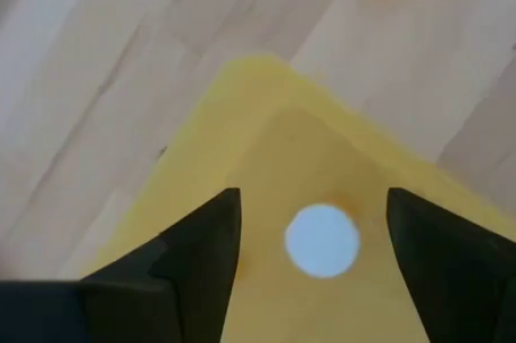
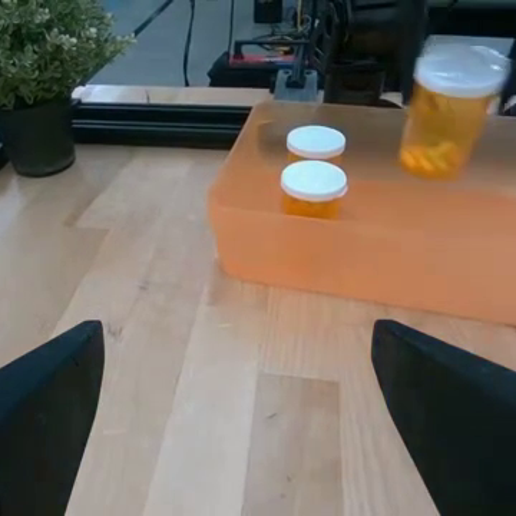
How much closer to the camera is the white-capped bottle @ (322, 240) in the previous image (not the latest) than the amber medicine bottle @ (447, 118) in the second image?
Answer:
126 mm
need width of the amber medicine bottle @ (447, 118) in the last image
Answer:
~43 mm
